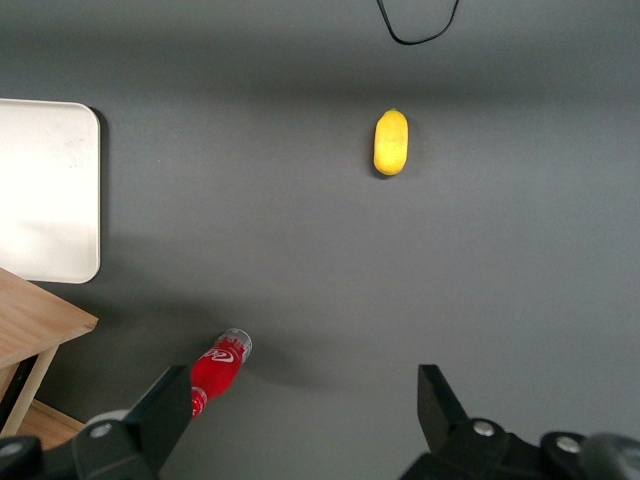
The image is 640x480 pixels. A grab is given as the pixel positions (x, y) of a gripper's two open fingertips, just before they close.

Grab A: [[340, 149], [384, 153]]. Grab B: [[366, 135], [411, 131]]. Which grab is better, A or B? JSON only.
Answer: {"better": "B", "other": "finger_hits_object"}

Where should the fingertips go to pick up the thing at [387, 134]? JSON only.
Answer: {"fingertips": [[366, 143], [411, 144]]}

